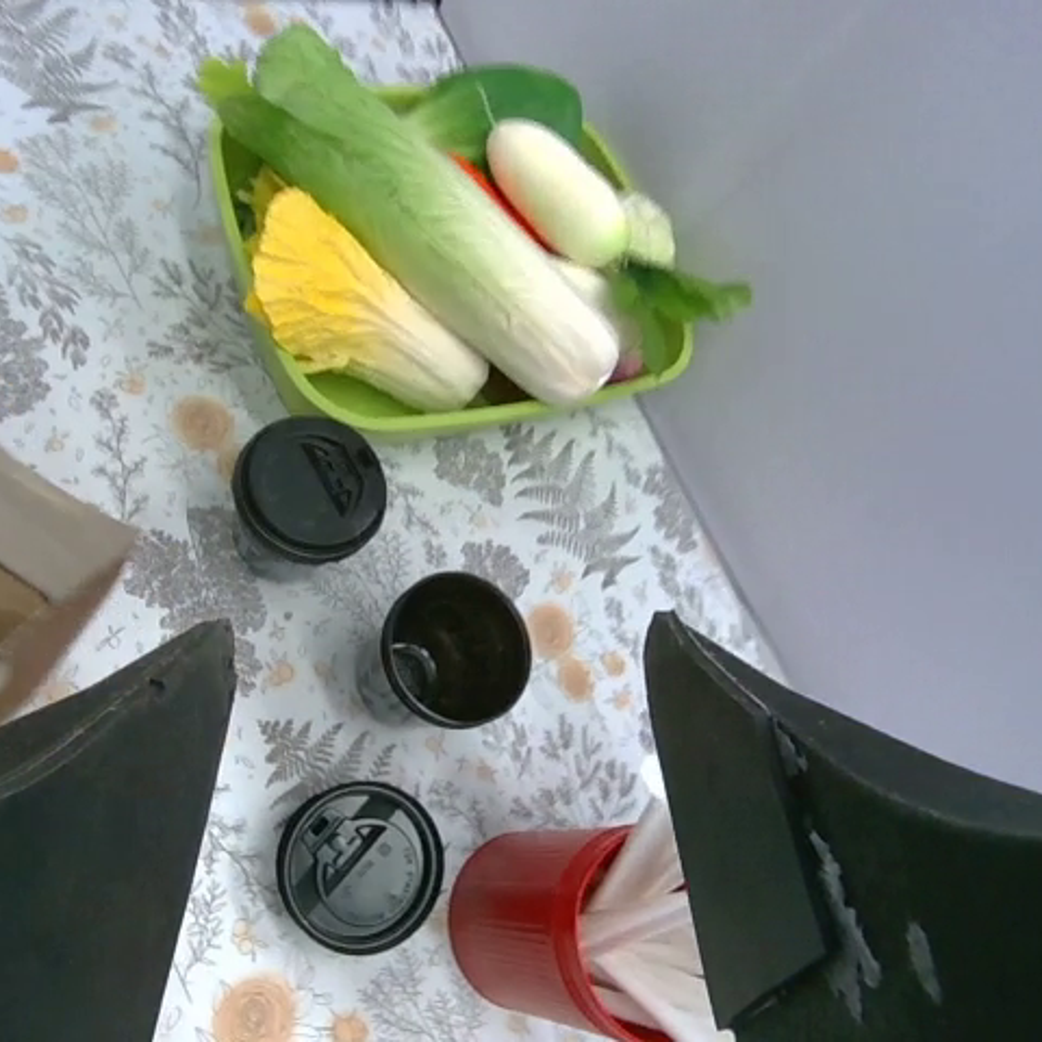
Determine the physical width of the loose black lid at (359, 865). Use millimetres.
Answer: 94 millimetres
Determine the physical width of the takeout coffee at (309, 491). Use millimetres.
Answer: 87 millimetres
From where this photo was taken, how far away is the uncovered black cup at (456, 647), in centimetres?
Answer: 55.2 centimetres
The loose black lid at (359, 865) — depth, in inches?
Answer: 19.2 inches
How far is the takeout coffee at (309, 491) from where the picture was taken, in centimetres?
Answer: 48.3 centimetres
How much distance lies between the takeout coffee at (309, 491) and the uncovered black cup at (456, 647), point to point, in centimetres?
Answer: 14.6 centimetres
